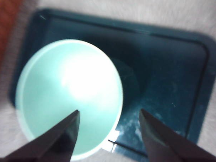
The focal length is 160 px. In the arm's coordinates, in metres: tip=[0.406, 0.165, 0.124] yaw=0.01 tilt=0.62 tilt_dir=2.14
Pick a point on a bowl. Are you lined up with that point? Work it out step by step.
Bowl: at (68, 94)
Spot straight below the gripper: (121, 111)
Gap right in the picture: about -0.088 m
Gap up in the picture: about 0.018 m
Picture right, in the arm's axes = (cos(yaw), sin(yaw)) = (cos(0.01), sin(0.01)) = (1.000, 0.010)
Picture up, in the arm's axes = (-sin(yaw), cos(yaw)) = (-0.010, 1.000)
Move = gap right * picture right + gap up * picture up = -0.088 * (1.000, 0.010) + 0.018 * (-0.010, 1.000) = (-0.088, 0.017) m
Target = tip + move = (0.406, 0.165) + (-0.088, 0.017) = (0.318, 0.182) m
Distance to move = sqrt((-0.088)^2 + 0.017^2) = 0.090 m
Lined up (within 0.02 m)? 0.090 >= 0.02, so no
